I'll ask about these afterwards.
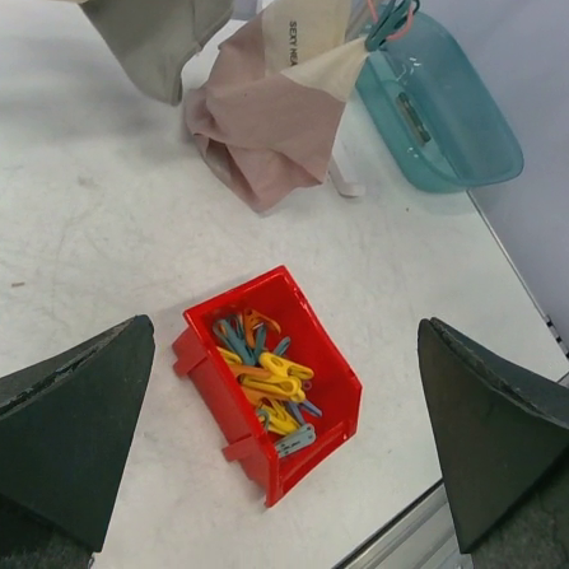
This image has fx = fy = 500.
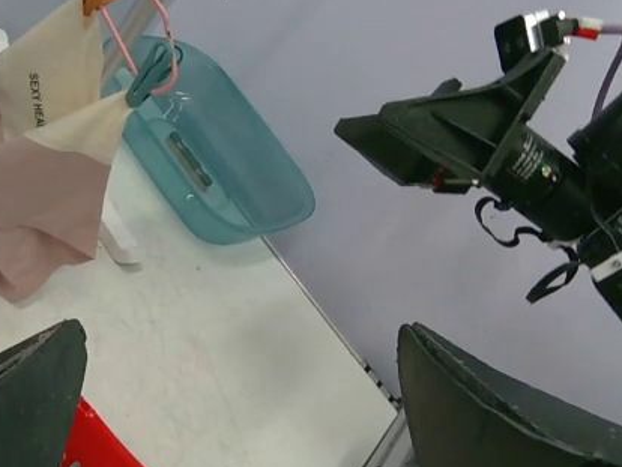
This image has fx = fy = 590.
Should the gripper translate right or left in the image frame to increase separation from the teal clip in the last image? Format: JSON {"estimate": "right"}
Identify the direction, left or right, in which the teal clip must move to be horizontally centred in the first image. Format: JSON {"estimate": "left"}
